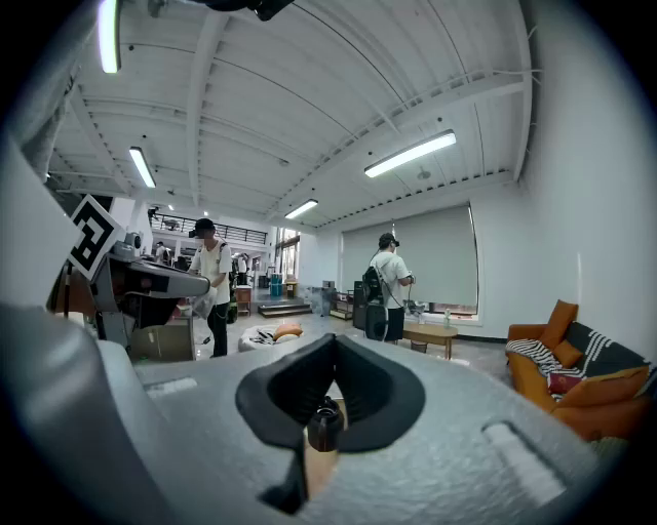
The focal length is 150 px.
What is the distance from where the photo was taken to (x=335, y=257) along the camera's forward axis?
5011 mm

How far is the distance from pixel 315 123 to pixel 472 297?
3.884m

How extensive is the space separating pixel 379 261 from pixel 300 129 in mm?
1960

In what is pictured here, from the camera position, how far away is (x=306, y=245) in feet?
20.069

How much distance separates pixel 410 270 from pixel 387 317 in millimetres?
2208

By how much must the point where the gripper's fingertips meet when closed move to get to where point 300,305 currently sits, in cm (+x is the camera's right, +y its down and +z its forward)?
(-95.1, 146.4, 470.3)

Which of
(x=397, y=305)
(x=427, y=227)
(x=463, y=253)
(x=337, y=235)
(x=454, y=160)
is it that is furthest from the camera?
(x=337, y=235)

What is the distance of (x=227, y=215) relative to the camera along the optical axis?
12.602 ft

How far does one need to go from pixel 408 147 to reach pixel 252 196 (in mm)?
3405

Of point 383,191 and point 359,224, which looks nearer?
point 383,191

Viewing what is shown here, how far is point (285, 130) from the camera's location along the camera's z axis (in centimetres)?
167.9

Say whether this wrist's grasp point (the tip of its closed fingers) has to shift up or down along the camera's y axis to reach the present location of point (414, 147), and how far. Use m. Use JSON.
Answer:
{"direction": "up", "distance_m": 1.333}

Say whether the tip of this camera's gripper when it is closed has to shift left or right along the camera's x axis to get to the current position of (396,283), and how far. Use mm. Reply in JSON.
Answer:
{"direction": "right", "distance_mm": 742}

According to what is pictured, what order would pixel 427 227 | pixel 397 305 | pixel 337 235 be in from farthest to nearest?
pixel 337 235 > pixel 427 227 > pixel 397 305

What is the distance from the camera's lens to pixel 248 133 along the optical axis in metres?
1.648

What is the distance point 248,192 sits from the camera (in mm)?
3210

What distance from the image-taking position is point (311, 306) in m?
4.847

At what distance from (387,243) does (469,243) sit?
7.107ft

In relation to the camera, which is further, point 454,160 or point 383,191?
point 383,191

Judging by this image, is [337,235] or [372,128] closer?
[372,128]

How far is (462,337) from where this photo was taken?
224.5cm

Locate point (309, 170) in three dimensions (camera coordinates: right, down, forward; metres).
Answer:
(-0.369, -1.558, 2.552)

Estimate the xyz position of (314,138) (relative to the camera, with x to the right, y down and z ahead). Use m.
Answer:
(-0.216, -1.652, 1.844)

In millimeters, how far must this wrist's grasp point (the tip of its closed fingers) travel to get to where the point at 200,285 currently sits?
176

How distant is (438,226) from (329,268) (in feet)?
11.254

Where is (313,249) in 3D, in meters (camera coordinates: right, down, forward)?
(-0.636, -0.312, 5.918)

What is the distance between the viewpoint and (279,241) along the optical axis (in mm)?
6137
